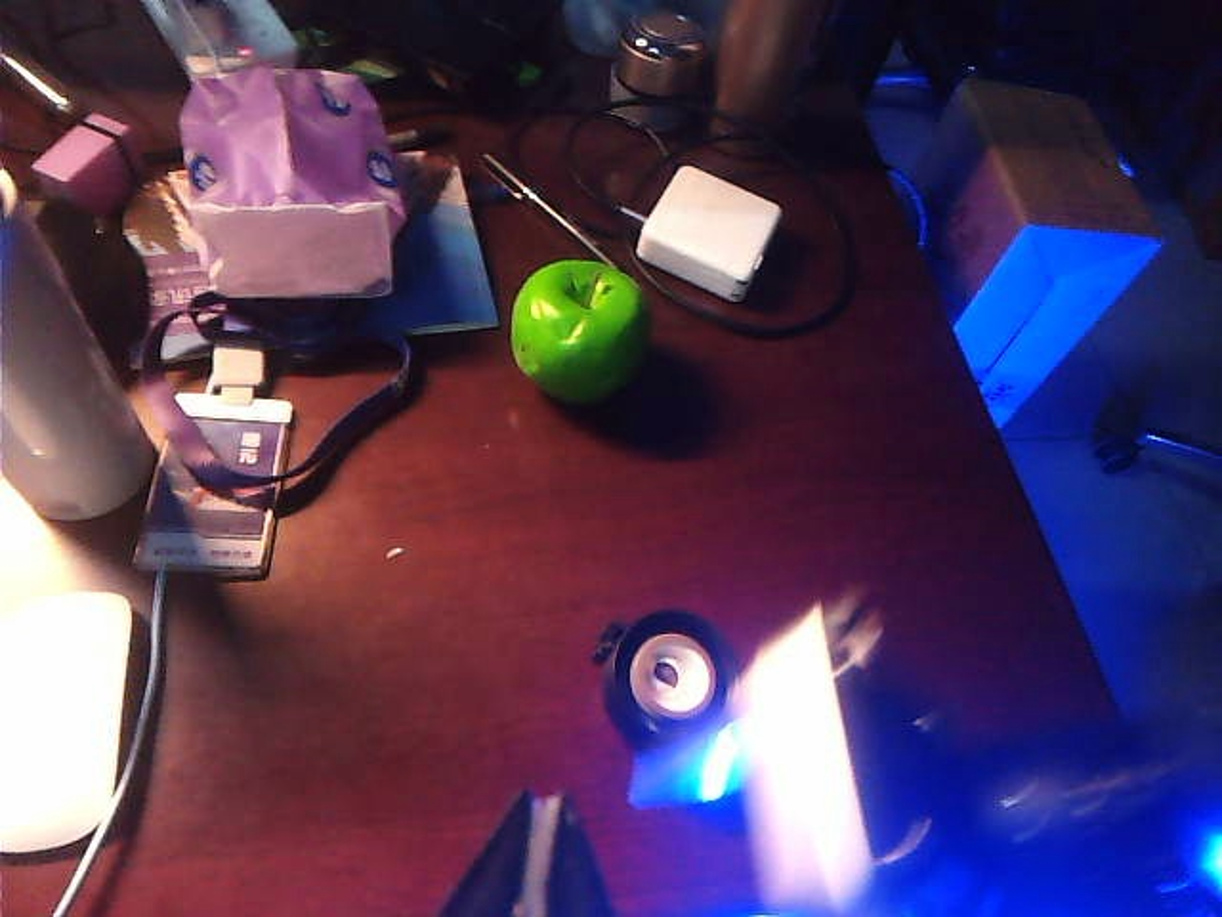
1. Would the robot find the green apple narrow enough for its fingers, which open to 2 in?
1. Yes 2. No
2.
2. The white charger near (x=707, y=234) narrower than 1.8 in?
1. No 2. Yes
1.
